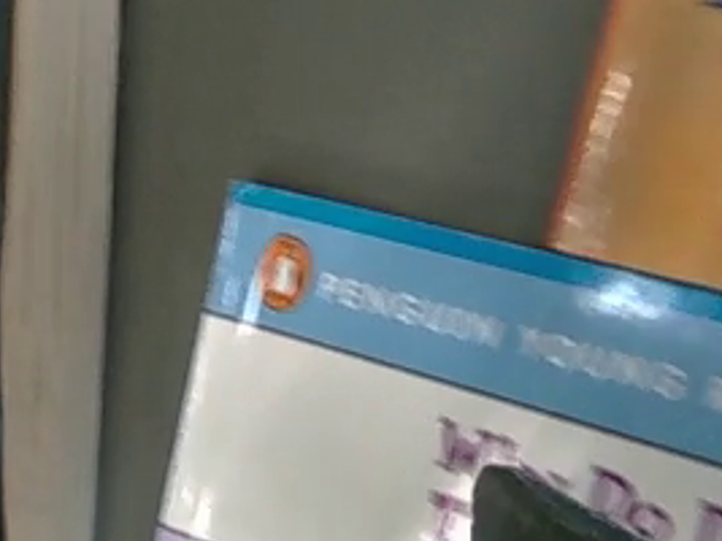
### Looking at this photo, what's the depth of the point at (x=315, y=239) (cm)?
17.9 centimeters

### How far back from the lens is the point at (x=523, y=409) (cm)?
16.6 centimeters

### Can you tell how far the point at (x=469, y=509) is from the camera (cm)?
16.9 centimeters

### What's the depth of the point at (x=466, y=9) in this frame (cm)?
17.2 centimeters

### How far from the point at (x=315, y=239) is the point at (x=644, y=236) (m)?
0.051 meters

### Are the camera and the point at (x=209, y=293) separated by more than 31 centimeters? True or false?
false

